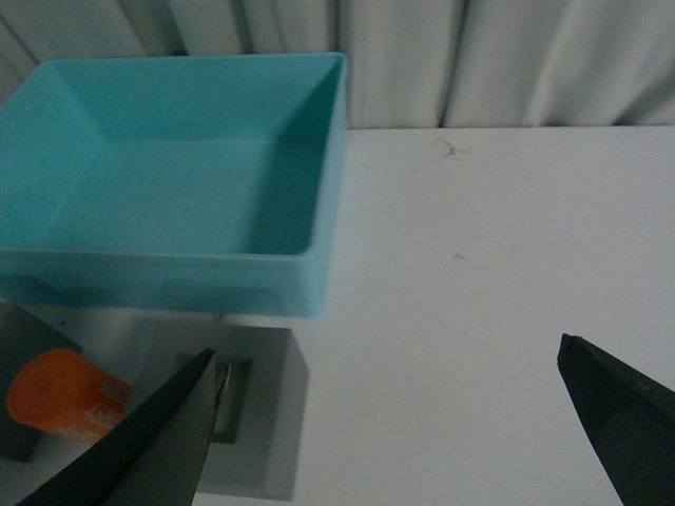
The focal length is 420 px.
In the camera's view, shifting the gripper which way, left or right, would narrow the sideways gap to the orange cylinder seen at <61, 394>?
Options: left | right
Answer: left
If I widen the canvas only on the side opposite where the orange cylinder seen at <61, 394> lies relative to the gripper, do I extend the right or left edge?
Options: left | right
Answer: right
